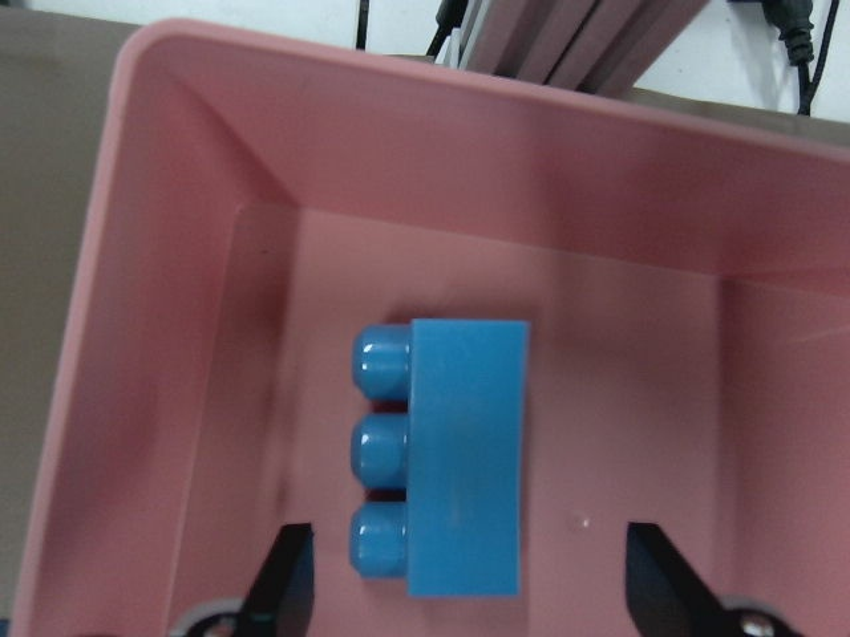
Operator: Homework: in the wrist camera image, how far above or below the gripper axis is the blue block at pixel [449, 450] in cm?
Robot: 0.6cm up in the wrist view.
Operator: How far into the scene is the blue block at pixel [449, 450], counting from the camera in cm?
Robot: It's about 21.5cm away.
Operator: Please report the left/right offset of the blue block at pixel [449, 450] from the gripper. (in cm)
Robot: About 0.5cm to the left.
